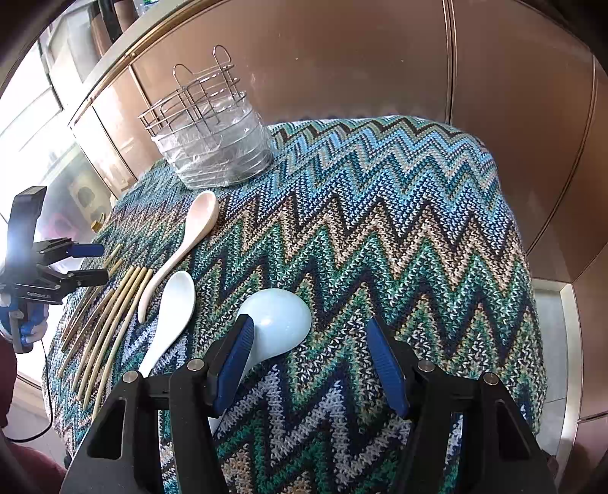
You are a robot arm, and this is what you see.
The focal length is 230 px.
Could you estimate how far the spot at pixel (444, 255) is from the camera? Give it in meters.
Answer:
About 0.148 m
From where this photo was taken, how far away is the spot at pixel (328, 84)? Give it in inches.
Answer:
About 10.8 in
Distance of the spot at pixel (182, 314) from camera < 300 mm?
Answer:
Yep
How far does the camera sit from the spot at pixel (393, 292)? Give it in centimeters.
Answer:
About 14.5 cm
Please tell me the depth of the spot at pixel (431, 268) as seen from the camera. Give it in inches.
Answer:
About 5.8 in
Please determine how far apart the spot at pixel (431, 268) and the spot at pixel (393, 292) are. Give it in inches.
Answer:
About 1.3 in
